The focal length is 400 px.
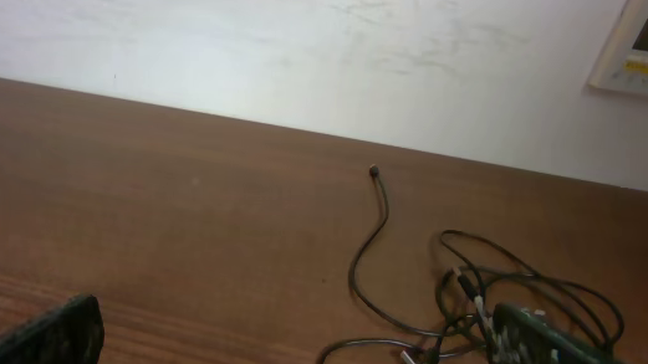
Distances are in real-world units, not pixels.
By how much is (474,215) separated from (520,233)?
0.052 meters

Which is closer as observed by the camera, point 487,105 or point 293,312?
point 293,312

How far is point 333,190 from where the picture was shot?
485 mm

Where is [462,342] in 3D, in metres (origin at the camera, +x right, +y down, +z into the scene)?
(0.106, 0.124, 0.321)

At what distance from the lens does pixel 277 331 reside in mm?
299

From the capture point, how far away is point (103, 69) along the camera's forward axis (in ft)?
1.976

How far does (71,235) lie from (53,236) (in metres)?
0.014

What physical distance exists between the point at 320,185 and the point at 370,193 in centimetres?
6.1

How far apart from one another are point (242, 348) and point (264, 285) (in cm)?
6.3

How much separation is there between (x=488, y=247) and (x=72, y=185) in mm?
441

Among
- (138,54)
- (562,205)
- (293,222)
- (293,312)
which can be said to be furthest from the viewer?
(138,54)

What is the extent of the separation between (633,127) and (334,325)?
0.550m

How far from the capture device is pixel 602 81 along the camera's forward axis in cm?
56.0

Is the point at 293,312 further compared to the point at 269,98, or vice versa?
the point at 269,98

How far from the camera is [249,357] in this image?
276 mm

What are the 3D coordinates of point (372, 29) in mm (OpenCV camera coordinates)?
(66, -210, 553)

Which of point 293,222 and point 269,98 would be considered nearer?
point 293,222

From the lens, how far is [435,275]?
38.5 cm

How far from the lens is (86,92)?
61.6 cm

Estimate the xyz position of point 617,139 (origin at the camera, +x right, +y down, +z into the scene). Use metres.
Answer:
(0.424, -0.062, 0.606)

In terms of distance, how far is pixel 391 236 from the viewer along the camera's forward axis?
1.396 feet

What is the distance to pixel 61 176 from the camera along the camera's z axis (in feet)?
1.351

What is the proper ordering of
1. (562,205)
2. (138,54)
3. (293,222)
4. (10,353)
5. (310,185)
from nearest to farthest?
(10,353) → (293,222) → (310,185) → (562,205) → (138,54)
